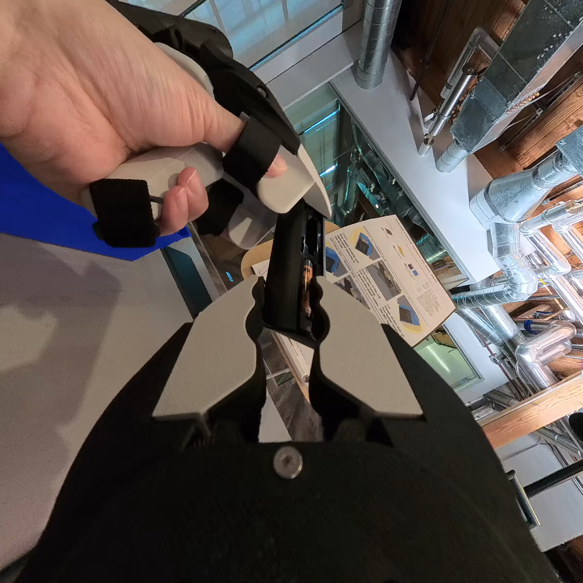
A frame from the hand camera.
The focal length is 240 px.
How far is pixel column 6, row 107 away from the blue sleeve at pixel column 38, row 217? 8.2 in.
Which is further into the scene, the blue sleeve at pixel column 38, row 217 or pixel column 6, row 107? The blue sleeve at pixel column 38, row 217.
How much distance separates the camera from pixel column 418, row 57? 111.9 in.
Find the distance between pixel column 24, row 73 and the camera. 3.2 in.
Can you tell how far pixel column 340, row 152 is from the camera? 192.9 in.
